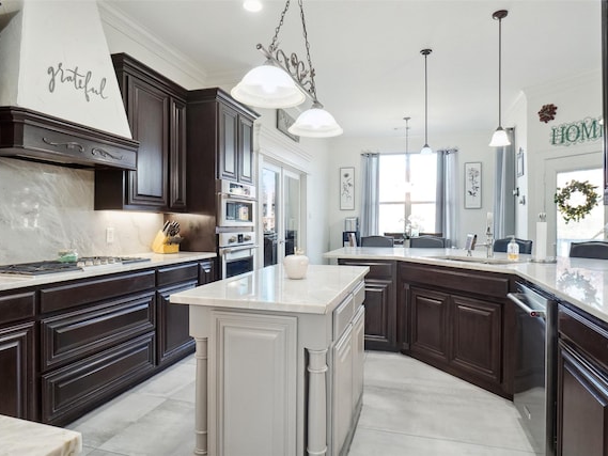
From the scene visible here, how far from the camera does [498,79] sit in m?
4.61

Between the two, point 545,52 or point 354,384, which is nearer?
point 354,384

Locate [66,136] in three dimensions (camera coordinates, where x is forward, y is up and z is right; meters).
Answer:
(2.36, 0.57, -1.48)

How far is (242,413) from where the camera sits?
5.18ft

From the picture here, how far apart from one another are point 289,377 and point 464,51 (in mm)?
3854

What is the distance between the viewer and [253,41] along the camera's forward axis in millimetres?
3648

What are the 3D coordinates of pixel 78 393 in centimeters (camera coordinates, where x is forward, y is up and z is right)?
(226, -99, -135)

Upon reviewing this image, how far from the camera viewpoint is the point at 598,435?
1.26 meters

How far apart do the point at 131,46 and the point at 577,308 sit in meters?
3.83

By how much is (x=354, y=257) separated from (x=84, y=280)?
7.00ft

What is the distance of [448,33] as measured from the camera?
350 cm

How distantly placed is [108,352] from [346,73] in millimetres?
3830

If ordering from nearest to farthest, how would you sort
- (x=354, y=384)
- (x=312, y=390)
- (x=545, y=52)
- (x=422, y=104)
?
(x=312, y=390) → (x=354, y=384) → (x=545, y=52) → (x=422, y=104)

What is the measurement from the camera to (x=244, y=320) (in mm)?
1584

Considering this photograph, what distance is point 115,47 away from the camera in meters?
3.20

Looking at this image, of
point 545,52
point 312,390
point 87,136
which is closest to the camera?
point 312,390

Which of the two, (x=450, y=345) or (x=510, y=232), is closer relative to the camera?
(x=450, y=345)

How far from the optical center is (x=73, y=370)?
7.29 feet

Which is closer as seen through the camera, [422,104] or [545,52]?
[545,52]

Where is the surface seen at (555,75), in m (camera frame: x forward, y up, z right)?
(4.42, 1.88, 3.10)

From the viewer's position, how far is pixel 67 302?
216cm

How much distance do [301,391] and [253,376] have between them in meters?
0.21

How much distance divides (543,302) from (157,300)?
2.58m
